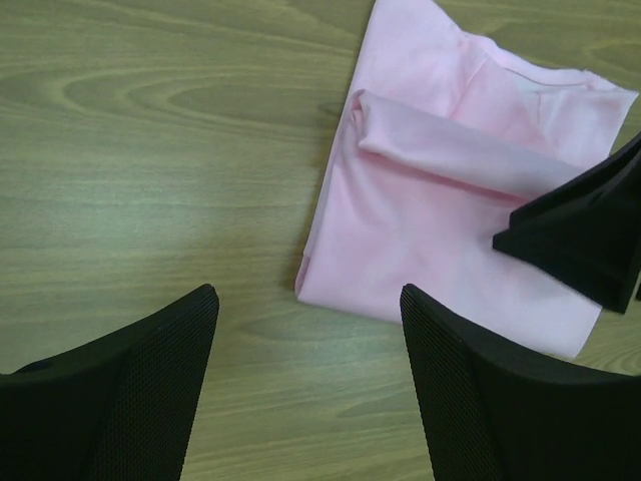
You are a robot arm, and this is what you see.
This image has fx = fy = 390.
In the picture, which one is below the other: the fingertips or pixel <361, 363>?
In the picture, pixel <361, 363> is below the fingertips.
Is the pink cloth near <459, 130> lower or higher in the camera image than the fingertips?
In the camera image, the pink cloth near <459, 130> appears higher than the fingertips.
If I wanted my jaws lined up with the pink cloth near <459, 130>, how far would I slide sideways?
Just about 9.7 centimeters to the right.
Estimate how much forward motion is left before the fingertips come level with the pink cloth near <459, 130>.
Close to 14.2 centimeters.
